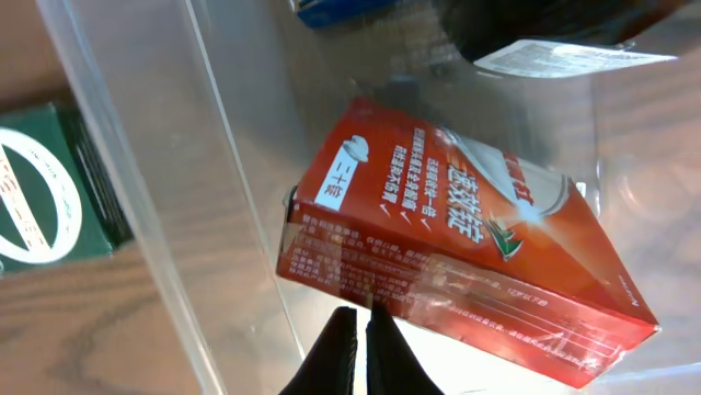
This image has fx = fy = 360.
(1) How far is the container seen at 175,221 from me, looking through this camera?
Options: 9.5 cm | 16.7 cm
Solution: 16.7 cm
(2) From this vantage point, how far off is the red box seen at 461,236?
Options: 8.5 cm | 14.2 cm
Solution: 8.5 cm
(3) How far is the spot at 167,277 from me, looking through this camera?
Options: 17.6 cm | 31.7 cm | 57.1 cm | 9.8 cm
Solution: 17.6 cm
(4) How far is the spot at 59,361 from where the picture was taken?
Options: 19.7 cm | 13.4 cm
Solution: 19.7 cm
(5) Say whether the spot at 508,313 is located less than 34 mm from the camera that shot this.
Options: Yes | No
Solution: No
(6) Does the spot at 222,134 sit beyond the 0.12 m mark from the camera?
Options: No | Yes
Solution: Yes
